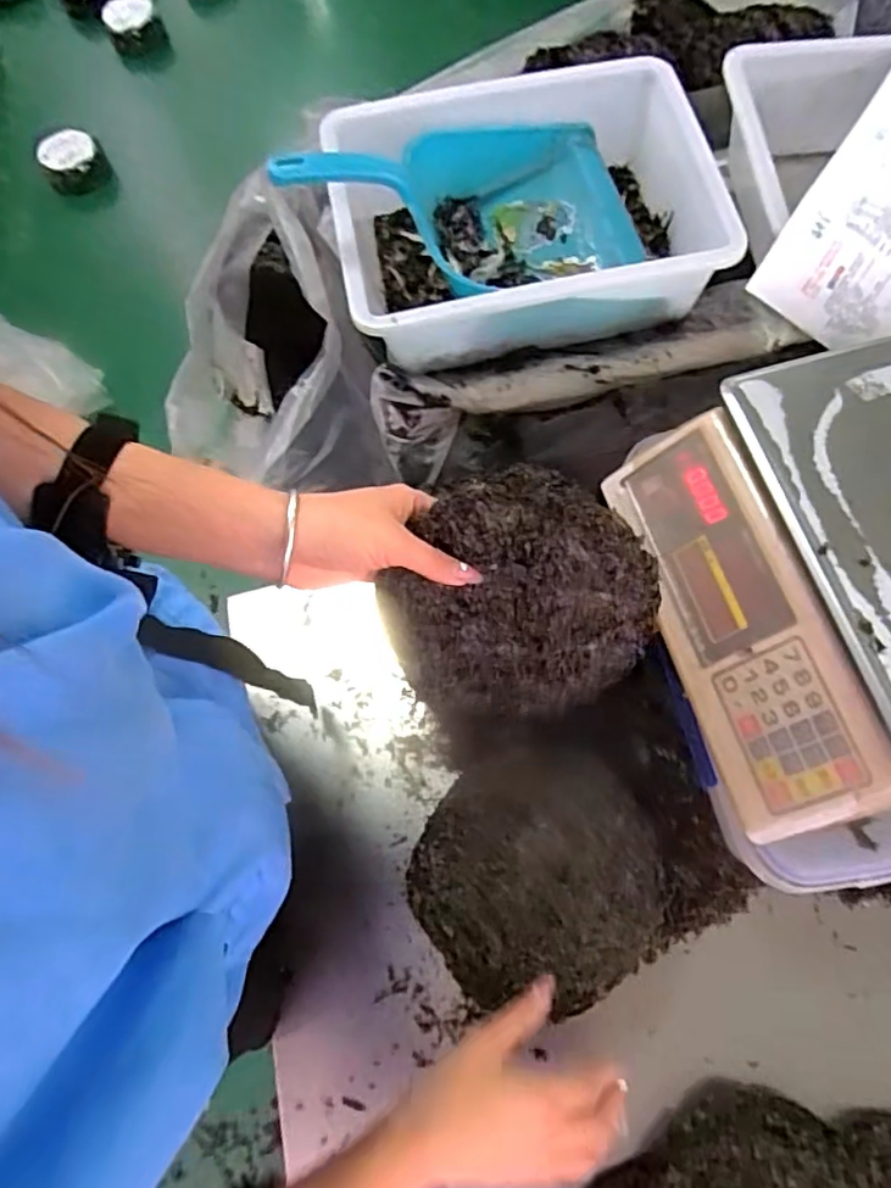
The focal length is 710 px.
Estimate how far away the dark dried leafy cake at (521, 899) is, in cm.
56.9
